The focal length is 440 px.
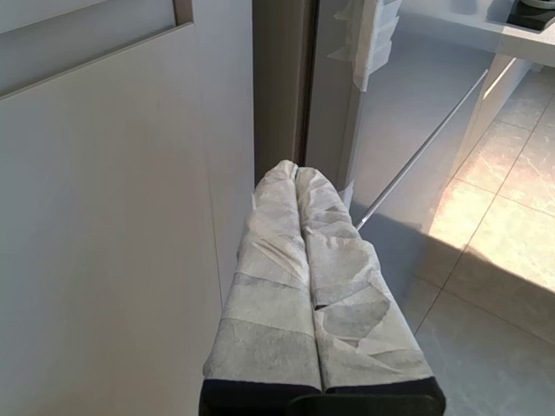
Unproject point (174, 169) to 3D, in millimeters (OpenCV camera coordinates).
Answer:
(-85, -32, 361)

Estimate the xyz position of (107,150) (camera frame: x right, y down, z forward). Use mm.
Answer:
(-115, -39, 294)

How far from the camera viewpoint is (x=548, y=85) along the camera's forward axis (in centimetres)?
254.6

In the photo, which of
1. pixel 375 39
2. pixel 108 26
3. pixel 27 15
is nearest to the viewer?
pixel 27 15

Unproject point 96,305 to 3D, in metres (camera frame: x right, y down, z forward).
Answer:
(-0.146, 0.077, 0.352)

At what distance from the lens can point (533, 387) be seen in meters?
1.27

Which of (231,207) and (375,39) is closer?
(375,39)

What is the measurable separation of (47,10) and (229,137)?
0.20 metres

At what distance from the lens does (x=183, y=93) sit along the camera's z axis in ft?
1.08

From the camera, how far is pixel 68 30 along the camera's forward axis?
24.8 cm

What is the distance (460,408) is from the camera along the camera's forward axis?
1.20 m

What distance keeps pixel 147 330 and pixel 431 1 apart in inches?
16.34

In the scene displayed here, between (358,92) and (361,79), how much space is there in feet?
0.04

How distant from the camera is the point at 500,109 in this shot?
2.33 metres

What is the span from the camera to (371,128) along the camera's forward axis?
0.44 meters

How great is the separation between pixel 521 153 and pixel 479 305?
947 millimetres

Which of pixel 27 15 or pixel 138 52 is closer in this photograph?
pixel 27 15

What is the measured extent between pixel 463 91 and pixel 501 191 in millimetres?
1274

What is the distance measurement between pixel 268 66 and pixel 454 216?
4.944ft

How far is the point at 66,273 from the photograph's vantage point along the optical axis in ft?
1.02

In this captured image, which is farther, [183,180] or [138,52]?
[183,180]

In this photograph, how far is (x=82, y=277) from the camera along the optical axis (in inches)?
12.81

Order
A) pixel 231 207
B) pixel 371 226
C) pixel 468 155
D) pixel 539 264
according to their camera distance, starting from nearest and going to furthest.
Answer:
pixel 231 207 < pixel 371 226 < pixel 539 264 < pixel 468 155
